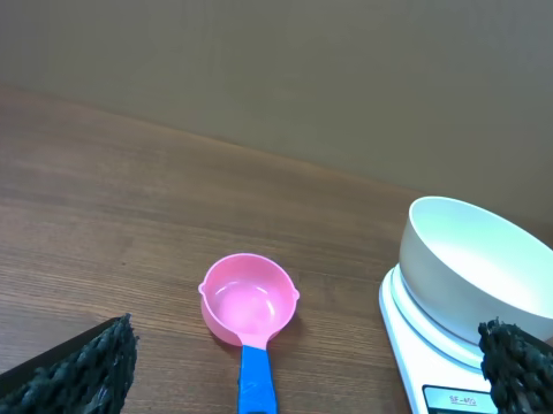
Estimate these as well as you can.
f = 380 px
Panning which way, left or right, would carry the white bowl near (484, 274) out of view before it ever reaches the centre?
Left.
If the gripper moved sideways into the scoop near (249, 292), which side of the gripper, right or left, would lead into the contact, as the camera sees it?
Left.
